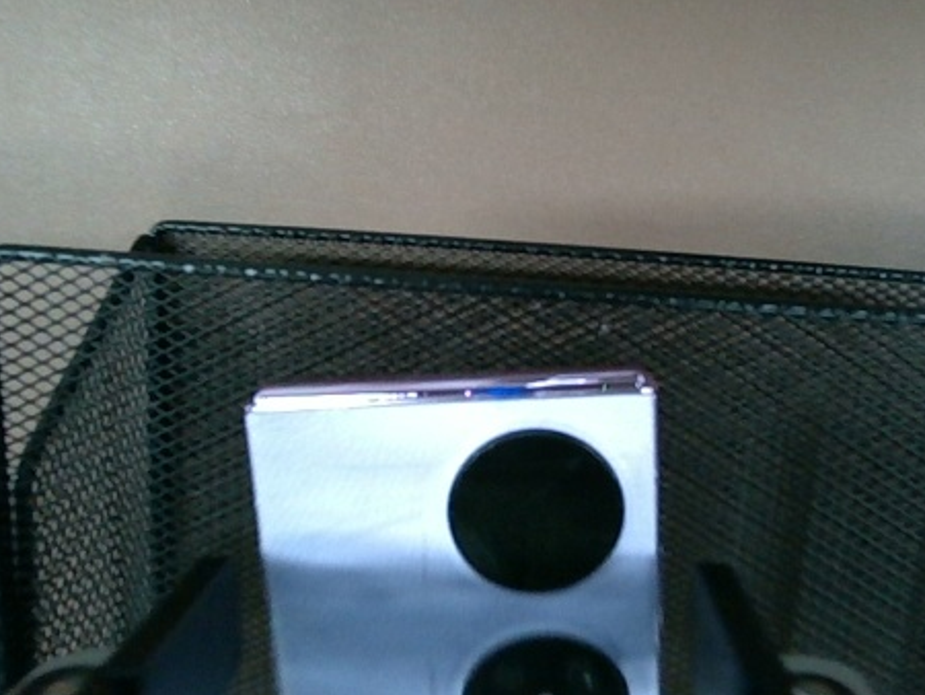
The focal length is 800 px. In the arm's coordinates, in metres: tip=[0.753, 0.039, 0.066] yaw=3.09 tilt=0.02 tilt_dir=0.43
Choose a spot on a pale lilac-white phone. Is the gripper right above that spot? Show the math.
Pale lilac-white phone: at (354, 500)
Where the gripper would land: (472, 584)
Offset right in the picture ≈ -0.018 m
Offset up in the picture ≈ 0.029 m
Picture right, in the arm's axes = (cos(yaw), sin(yaw)) = (cos(3.09), sin(3.09)) = (-0.999, 0.052)
Picture up, in the arm's axes = (-sin(yaw), cos(yaw)) = (-0.052, -0.999)
Move = offset right × picture right + offset up × picture up = -0.018 × (-0.999, 0.052) + 0.029 × (-0.052, -0.999) = (0.016, -0.030) m
Target = tip + move = (0.753, 0.039) + (0.016, -0.030) = (0.769, 0.009) m
Distance to move = √(0.016² + (-0.030)²) = 0.034 m
Lined up (within 0.02 m)? 0.034 ≥ 0.02, so no
